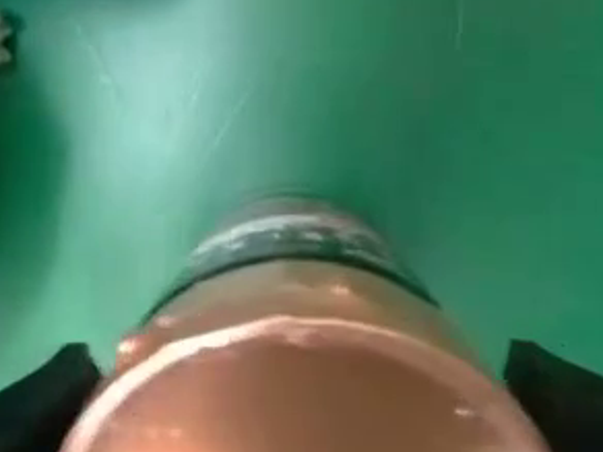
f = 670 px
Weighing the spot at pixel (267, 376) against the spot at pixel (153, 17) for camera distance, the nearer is the spot at pixel (267, 376).
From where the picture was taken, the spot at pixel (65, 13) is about 0.186 metres away.
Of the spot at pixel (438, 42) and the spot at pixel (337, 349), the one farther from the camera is the spot at pixel (438, 42).
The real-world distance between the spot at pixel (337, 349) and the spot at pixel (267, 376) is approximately 0.010 metres.
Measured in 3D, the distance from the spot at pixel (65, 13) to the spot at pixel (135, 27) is 0.020 metres.
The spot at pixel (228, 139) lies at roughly 0.192 metres from the camera.
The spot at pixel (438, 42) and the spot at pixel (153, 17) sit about 0.079 metres from each other.
